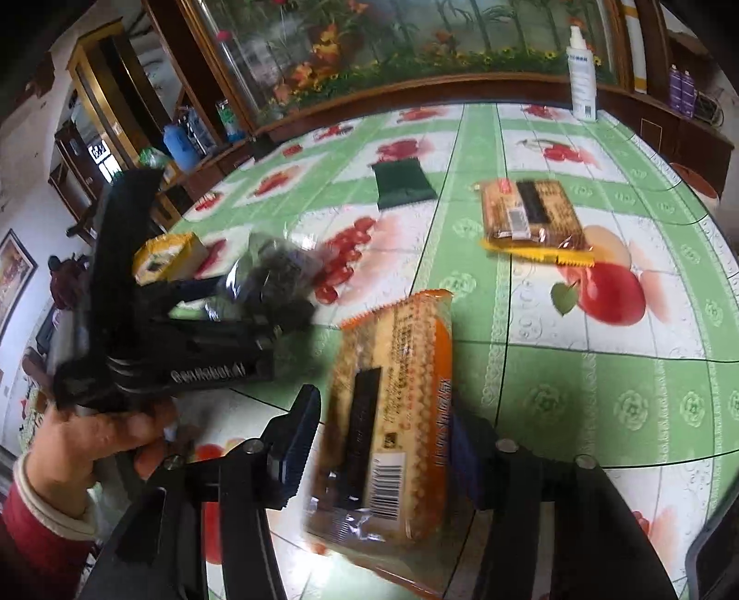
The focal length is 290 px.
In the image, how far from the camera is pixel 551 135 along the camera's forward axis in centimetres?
26.1

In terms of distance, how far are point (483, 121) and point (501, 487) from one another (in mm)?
451

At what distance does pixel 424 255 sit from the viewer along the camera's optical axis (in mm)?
190

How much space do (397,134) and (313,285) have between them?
314 millimetres

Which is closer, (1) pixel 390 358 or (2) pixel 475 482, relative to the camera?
(2) pixel 475 482

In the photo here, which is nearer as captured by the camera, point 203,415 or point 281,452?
point 281,452

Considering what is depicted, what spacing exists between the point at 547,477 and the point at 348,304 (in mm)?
149

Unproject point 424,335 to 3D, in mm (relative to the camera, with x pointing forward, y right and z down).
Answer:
(104, 18, 6)

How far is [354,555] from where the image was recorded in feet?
0.23

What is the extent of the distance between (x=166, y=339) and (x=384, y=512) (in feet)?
0.36

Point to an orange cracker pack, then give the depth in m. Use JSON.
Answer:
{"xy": [396, 415], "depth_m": 0.092}

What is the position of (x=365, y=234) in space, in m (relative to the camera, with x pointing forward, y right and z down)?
(0.223, -0.009, -0.068)

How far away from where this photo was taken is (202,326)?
0.385ft

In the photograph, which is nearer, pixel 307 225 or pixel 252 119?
pixel 307 225

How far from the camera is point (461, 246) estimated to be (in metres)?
0.18

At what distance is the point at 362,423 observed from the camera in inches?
3.91

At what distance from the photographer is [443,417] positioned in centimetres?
9.1

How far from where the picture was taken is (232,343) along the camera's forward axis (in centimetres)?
11.8
